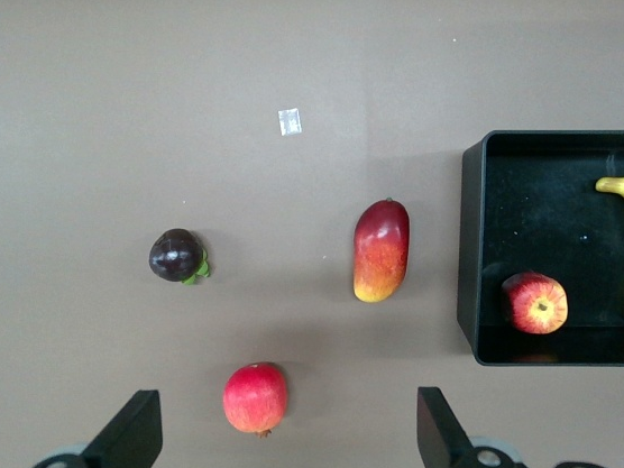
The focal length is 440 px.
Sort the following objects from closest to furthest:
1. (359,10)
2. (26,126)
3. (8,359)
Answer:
(359,10) < (26,126) < (8,359)

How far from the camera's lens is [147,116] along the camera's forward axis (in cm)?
53.2

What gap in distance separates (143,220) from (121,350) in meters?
0.17

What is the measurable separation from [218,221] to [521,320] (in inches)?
14.68

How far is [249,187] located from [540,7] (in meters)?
0.40

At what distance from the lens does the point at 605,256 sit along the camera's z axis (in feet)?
1.73

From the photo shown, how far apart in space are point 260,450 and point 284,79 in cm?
47.9

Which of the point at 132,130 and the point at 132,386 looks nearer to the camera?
the point at 132,130

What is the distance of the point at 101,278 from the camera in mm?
560

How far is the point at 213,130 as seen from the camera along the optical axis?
530 mm

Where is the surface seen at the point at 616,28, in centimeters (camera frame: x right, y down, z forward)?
(35.6, -24.0, 49.7)

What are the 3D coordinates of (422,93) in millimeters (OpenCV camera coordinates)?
(132, -168, 516)

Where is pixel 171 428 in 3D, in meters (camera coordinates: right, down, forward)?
(-0.188, 0.259, 0.580)

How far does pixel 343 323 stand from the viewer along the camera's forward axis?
1.803 ft

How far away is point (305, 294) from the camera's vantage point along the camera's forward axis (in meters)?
0.55

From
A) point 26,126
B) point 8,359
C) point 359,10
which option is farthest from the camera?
point 8,359

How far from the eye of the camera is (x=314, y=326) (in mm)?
552

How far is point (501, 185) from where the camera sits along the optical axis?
52.4 cm

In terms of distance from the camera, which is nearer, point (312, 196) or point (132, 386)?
point (312, 196)

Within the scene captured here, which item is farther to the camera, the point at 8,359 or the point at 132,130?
the point at 8,359

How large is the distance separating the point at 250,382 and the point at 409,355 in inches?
7.90

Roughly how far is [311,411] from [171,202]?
323 mm

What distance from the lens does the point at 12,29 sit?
0.53 metres
